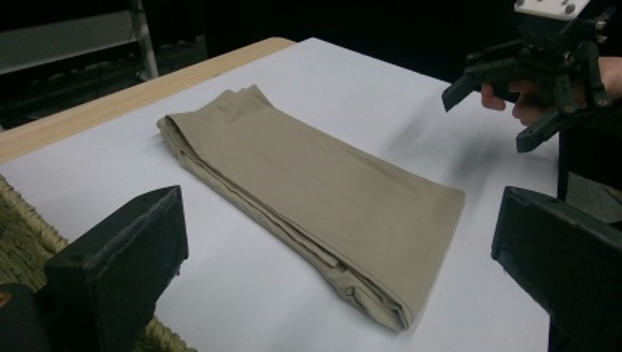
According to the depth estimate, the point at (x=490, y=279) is 28.5 centimetres from the camera.
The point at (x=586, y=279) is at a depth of 6.4 centimetres.
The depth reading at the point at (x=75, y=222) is 28.7 centimetres.
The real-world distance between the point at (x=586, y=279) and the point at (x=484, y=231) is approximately 29.3 centimetres.
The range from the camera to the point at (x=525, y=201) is 7.8 centimetres.
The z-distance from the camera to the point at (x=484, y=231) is 32.7 centimetres.
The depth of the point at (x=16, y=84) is 160.9 centimetres.
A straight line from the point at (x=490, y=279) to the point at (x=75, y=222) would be 37.9 centimetres long.
